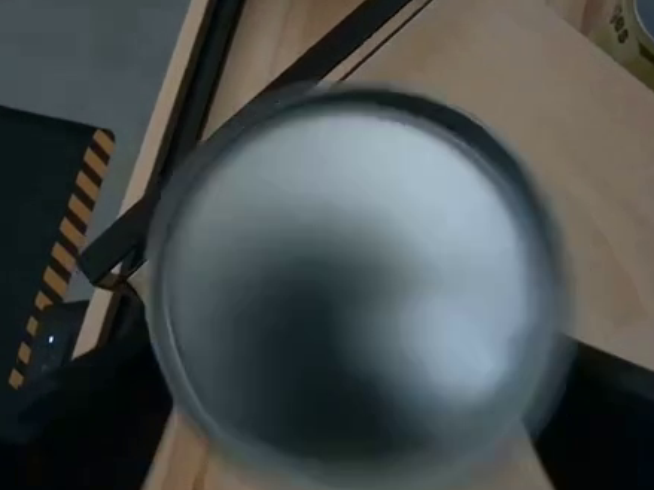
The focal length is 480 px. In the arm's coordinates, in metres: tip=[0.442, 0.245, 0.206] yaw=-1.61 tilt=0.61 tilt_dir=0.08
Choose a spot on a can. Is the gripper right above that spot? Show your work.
Can: pixel (358, 283)
Spot straight below the gripper: (351, 341)
Error right in the picture ~ 0.001 m
Error up in the picture ~ 0.006 m
Picture right, in the arm's axes = (cos(yaw), sin(yaw)) = (cos(-1.61), sin(-1.61)) = (-0.039, -0.999)
Picture up, in the arm's axes = (-sin(yaw), cos(yaw)) = (0.999, -0.039)
Move = error right * picture right + error up * picture up = 0.001 * (-0.039, -0.999) + 0.006 * (0.999, -0.039) = (0.006, -0.001) m
Goal = tip + move = (0.442, 0.245) + (0.006, -0.001) = (0.448, 0.244) m
Distance to move = sqrt(0.006**2 + (-0.001)**2) = 0.006 m
Lined up (within 0.02 m)? 0.006 < 0.02, so yes
